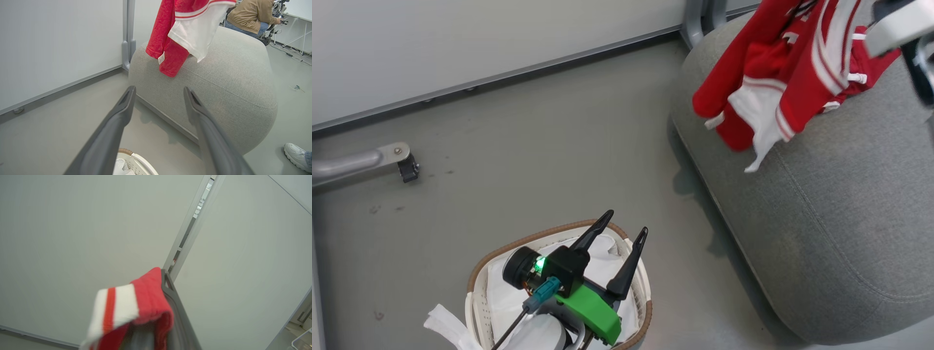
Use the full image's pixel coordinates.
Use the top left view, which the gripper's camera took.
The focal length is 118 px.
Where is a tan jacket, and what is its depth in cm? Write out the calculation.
Position in the image: (248, 12)
Edges: (227, 17), (273, 17)
Span in pixels = 273 − 227 = 46 px
True span ≈ 67.4 cm
Depth = focal length × true span ÷ span in pixels = 118 × 67.4 ÷ 46 = 172.9 cm
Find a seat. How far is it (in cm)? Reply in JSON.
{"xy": [219, 80], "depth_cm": 35.8}
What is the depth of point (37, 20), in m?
0.380
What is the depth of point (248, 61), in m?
0.461
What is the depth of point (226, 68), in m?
0.390
